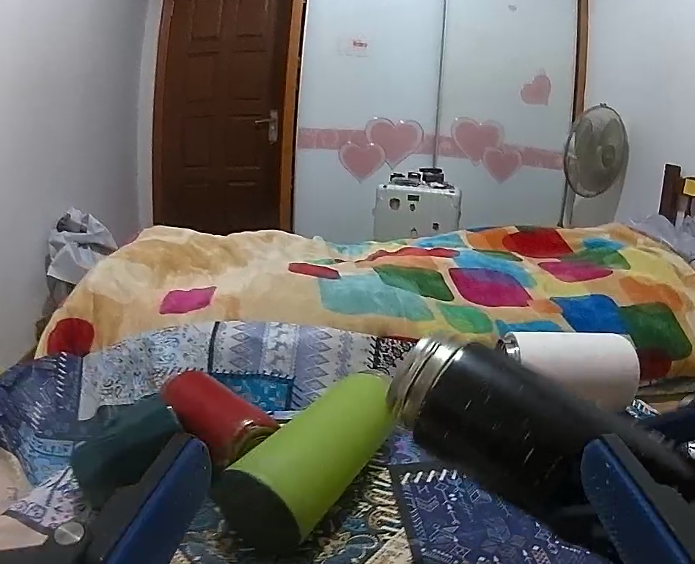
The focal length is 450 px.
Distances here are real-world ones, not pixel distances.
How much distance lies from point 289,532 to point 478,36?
93.59 inches

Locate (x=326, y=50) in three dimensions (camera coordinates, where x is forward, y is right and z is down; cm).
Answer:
(201.8, -12.7, -113.9)

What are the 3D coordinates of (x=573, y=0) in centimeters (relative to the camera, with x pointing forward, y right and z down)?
(193.8, 120.8, -162.5)

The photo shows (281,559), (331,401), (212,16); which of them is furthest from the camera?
(212,16)

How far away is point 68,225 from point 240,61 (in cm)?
152.6

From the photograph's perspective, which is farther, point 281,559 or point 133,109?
point 133,109

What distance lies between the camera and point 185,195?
2.746m

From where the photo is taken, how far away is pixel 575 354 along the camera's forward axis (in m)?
0.369

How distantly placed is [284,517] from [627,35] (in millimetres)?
2395

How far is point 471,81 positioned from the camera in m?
2.082

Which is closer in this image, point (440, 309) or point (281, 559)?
point (281, 559)

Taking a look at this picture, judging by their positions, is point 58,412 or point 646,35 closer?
point 58,412

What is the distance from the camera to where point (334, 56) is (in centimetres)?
202.7

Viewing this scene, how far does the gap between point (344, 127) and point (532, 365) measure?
1967 millimetres

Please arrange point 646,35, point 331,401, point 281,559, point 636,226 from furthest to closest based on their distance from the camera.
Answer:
1. point 646,35
2. point 636,226
3. point 331,401
4. point 281,559

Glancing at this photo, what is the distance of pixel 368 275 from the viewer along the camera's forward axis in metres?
0.799

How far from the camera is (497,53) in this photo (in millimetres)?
2040

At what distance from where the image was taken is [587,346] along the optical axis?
374 millimetres

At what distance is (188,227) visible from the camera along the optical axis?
2806 millimetres

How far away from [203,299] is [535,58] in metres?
2.199

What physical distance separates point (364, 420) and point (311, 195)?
1984mm

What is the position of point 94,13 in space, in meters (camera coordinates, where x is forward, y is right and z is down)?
(1.694, -1.297, -1.344)

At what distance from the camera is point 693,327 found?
30.36 inches
